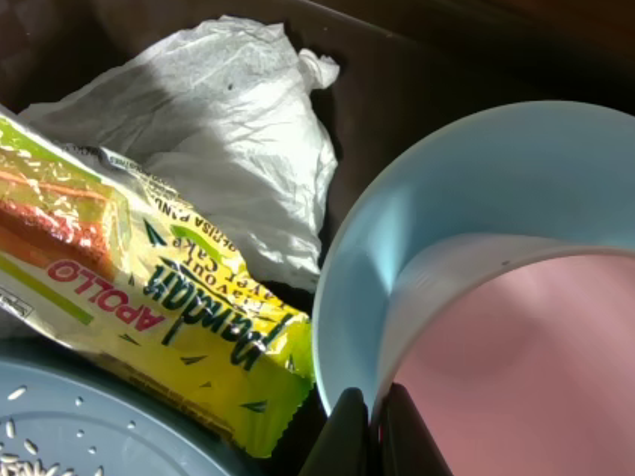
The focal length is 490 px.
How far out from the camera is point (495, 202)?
0.129 meters

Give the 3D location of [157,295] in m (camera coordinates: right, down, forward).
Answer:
(-0.046, 0.017, 0.147)

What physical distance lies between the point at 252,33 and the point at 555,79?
0.103 m

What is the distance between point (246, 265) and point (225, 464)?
2.22 inches

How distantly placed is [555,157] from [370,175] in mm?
63

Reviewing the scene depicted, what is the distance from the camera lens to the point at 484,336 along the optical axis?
0.153m

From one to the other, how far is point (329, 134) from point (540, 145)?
2.76 inches

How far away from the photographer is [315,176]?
0.522 feet

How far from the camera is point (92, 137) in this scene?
0.166m

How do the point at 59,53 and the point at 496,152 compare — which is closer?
the point at 496,152

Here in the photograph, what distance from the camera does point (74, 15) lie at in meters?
0.164

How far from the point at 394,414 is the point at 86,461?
15.0 cm

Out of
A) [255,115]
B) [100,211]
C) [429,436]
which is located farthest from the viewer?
[255,115]

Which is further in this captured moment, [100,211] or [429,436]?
[100,211]

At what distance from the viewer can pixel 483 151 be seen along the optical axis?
0.122 metres

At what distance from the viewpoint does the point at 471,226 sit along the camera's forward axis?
13.2 centimetres

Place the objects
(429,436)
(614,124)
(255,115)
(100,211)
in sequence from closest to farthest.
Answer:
(429,436)
(614,124)
(100,211)
(255,115)

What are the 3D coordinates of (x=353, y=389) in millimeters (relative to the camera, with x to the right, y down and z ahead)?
(7, 29, 93)

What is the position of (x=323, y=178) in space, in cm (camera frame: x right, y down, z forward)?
(0.2, -1.9, 16.1)

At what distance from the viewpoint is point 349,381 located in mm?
129

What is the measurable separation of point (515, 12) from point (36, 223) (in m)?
0.160

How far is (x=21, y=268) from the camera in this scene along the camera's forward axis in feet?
0.440
